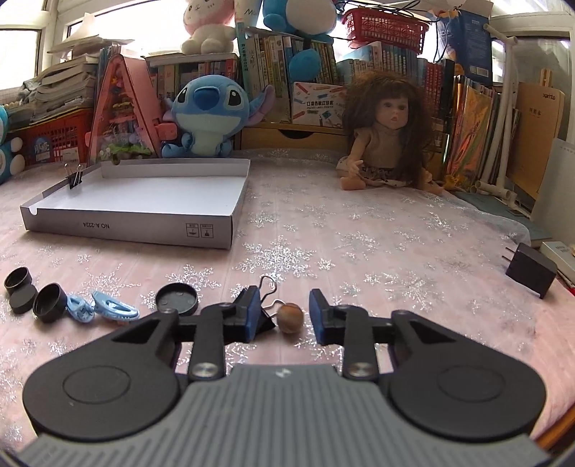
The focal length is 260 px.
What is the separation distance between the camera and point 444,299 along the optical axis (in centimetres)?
20.3

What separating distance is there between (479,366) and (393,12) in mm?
756

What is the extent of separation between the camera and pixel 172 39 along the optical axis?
0.58 metres

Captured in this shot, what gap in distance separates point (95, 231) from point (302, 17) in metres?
0.61

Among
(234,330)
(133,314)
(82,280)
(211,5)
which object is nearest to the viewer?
(234,330)

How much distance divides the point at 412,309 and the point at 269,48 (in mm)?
601

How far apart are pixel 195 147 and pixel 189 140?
0.02m

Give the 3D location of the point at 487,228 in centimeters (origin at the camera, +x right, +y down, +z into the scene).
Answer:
(33.6, 0.0, 34.7)

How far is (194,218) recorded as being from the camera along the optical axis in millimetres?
235

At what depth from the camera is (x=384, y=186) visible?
18.48 inches

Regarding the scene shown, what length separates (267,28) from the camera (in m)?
0.50

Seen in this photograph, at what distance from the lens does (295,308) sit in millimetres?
169

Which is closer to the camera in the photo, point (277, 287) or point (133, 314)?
point (133, 314)

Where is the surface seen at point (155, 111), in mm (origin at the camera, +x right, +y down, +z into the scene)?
(-263, -239, 468)

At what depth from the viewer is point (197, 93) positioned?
0.41 metres

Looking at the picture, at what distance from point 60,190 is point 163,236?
0.816ft

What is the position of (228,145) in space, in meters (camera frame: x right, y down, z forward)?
(-0.101, -0.151, 0.467)

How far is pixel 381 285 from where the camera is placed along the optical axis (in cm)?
22.1

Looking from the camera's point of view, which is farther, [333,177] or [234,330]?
[333,177]

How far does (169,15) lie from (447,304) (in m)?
0.92

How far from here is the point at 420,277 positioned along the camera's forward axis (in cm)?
23.1

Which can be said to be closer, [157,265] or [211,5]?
[157,265]

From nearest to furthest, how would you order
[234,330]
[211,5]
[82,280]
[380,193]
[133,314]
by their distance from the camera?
[234,330] → [133,314] → [82,280] → [380,193] → [211,5]
